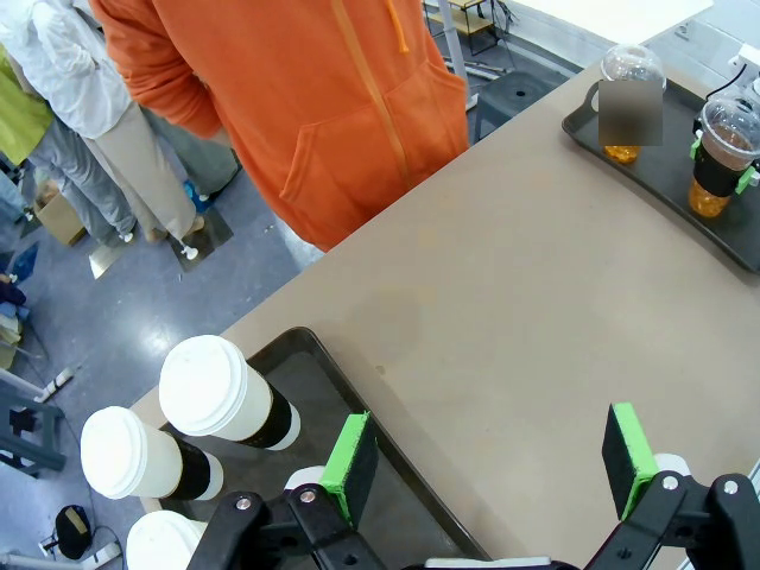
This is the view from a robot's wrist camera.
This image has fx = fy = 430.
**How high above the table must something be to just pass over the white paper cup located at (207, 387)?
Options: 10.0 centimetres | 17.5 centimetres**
17.5 centimetres

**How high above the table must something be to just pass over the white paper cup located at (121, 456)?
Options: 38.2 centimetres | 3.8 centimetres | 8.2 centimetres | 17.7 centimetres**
17.7 centimetres

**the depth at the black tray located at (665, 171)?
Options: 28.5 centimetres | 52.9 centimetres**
52.9 centimetres

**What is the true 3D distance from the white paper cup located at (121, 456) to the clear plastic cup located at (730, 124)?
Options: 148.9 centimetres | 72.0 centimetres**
72.0 centimetres

